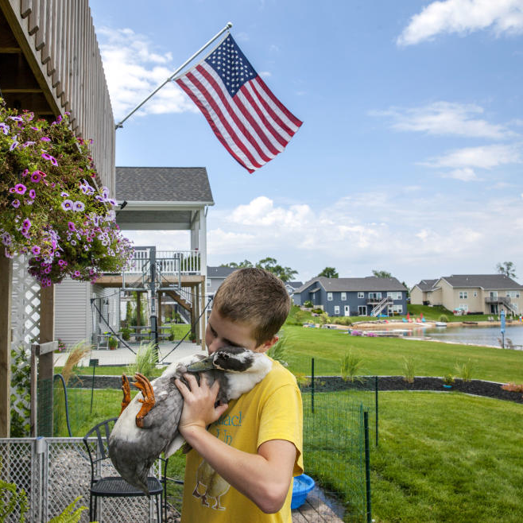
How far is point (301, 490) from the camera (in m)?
4.117
